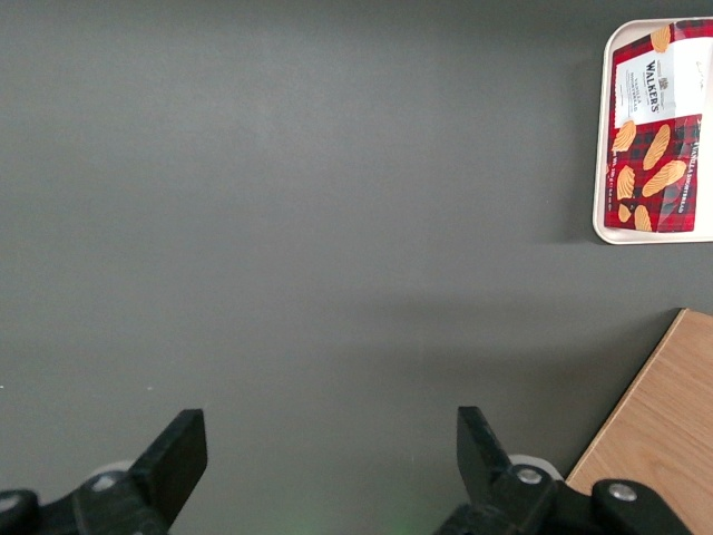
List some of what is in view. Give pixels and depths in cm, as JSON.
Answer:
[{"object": "cookie box", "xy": [653, 125], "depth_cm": 47.2}]

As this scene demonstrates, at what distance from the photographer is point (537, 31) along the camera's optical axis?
1.703 feet

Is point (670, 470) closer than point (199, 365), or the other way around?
point (670, 470)

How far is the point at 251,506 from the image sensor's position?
2.147 ft

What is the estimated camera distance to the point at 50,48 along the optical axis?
53.0 centimetres

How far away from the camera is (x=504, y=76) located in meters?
0.529

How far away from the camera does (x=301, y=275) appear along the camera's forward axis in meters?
0.582

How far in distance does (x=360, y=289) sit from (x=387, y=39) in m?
0.313

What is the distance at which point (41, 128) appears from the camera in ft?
1.798

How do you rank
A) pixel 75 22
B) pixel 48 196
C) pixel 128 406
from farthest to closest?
pixel 128 406 > pixel 48 196 > pixel 75 22

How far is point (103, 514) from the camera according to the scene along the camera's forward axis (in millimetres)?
90

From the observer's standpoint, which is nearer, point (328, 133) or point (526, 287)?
point (328, 133)

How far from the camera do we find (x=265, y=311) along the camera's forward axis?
1.943ft

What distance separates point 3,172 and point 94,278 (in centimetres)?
17.2

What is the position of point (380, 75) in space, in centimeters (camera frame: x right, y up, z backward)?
(2.5, 24.4, -53.1)

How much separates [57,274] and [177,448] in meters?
0.586

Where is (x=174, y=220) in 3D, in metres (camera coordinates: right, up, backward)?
(-0.245, 0.070, -0.569)

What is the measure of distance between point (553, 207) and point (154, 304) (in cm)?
55.1
